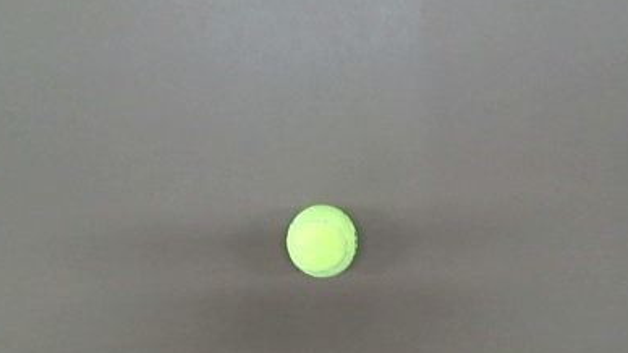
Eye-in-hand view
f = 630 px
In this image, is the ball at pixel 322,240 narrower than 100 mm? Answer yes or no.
yes
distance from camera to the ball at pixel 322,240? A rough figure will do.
0.56 m
